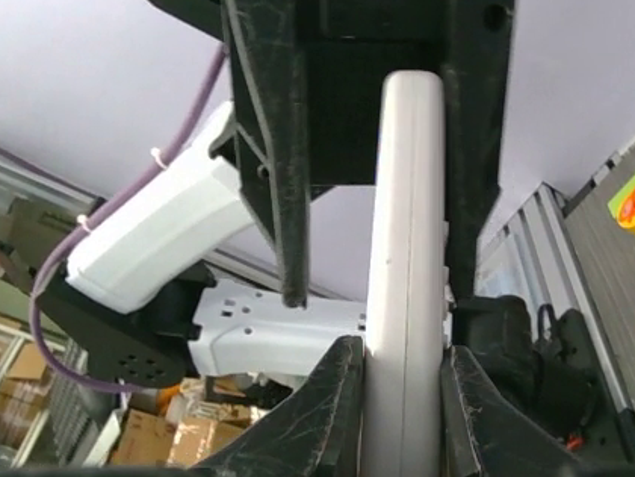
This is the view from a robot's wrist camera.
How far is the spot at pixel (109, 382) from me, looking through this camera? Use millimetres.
Looks like 532 millimetres.
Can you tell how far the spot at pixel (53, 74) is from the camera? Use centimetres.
Estimated at 72.9 centimetres.
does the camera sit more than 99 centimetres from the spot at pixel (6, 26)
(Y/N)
N.
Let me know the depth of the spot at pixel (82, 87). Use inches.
It's 28.9 inches away.
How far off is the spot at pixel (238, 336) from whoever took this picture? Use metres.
Maybe 0.488 metres.
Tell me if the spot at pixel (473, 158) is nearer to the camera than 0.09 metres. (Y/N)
N.
